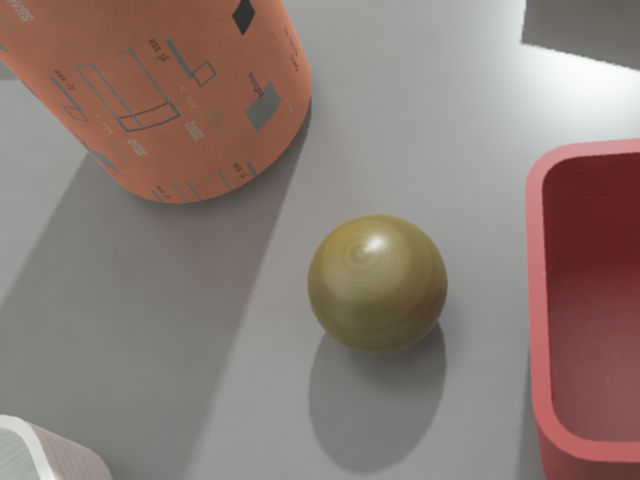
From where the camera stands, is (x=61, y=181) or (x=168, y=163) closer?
(x=168, y=163)

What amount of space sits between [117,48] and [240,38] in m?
0.04

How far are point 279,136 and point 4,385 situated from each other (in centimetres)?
12.5

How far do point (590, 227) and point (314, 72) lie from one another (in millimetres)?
124

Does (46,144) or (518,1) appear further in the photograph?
(46,144)

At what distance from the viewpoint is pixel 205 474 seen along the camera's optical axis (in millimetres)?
238

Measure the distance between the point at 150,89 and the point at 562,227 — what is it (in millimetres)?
120

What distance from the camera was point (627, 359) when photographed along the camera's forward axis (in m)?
0.22

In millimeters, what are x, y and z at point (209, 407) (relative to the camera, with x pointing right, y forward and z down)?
(-34, 247, 52)

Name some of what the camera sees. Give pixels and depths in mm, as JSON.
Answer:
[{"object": "ball", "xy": [377, 284], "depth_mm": 209}]

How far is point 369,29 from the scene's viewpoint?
299 mm

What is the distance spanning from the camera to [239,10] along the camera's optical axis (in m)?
0.23

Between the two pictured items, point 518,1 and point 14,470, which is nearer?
point 14,470

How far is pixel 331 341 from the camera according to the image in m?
0.25

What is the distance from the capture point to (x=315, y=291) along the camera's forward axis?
0.719ft

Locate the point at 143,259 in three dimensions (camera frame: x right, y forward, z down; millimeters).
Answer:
(-61, 279, 7)

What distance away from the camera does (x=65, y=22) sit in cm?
20.0

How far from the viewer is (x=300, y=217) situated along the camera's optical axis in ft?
0.89
